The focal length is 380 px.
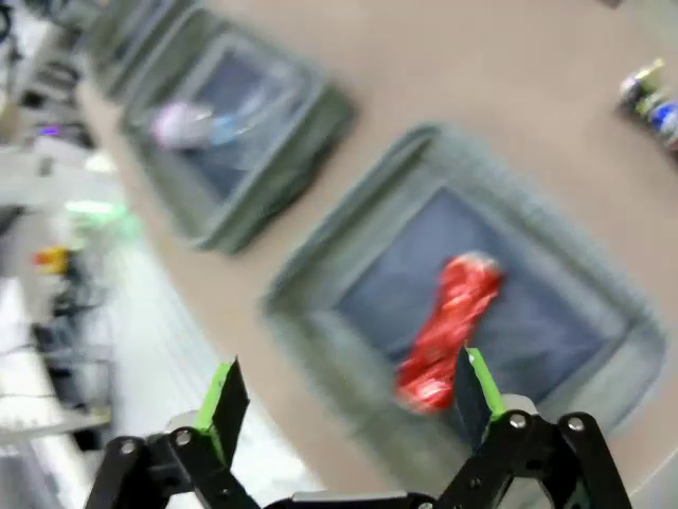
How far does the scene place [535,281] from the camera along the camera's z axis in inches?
11.90

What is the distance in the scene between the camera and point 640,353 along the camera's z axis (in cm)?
21.4

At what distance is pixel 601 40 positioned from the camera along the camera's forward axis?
288 millimetres

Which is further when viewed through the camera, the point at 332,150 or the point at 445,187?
the point at 332,150

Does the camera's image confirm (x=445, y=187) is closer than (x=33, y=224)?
Yes

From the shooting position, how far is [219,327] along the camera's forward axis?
17.36 inches

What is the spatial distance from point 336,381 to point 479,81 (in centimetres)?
32.2

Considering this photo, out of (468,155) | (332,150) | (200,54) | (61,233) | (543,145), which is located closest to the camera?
(468,155)

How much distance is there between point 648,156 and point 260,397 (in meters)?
0.475

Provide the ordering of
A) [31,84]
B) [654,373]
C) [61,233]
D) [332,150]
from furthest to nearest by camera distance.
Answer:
[31,84] → [61,233] → [332,150] → [654,373]

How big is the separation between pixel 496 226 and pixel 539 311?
83mm

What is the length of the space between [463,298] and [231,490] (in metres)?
0.241

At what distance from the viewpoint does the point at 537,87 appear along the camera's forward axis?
0.319m

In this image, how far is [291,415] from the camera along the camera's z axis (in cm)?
39.1

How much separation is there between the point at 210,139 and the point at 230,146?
28mm

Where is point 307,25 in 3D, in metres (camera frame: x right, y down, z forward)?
(-0.039, -0.310, 0.440)

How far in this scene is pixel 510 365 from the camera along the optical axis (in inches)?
12.03

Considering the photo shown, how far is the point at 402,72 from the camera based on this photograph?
380 mm

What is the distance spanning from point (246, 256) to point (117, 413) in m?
0.578

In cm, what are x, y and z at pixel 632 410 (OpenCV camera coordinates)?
(20.7, 10.3, 20.0)

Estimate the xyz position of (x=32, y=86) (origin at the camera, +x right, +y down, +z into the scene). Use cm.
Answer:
(-165.6, -96.1, 145.4)

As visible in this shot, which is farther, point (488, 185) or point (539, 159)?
point (539, 159)

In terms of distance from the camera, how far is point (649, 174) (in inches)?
10.59
